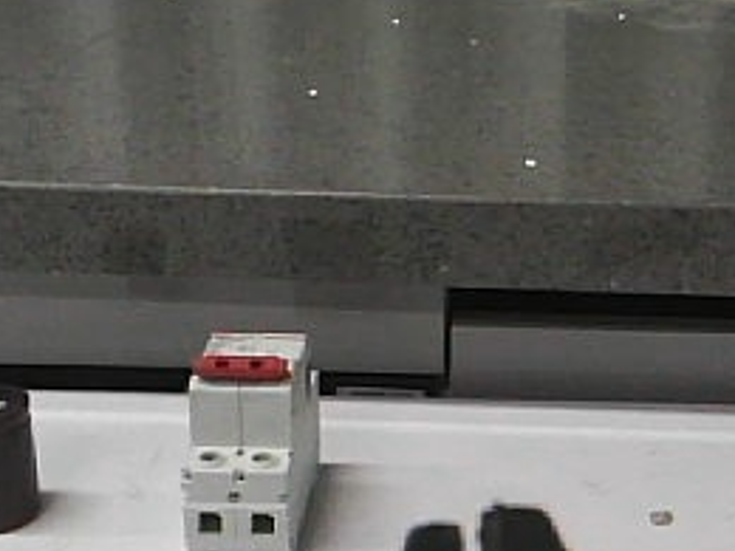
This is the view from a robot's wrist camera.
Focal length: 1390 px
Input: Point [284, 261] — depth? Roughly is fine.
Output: 0.57 m
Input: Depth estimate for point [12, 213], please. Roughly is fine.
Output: 0.57 m
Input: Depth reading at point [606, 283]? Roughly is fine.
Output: 0.56 m
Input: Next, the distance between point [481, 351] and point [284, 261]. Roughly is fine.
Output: 0.09 m
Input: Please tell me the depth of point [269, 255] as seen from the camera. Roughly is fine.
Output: 0.57 m
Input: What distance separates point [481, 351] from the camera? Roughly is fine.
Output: 0.60 m
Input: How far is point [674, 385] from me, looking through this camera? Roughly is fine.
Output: 0.59 m
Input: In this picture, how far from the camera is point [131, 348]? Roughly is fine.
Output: 0.61 m
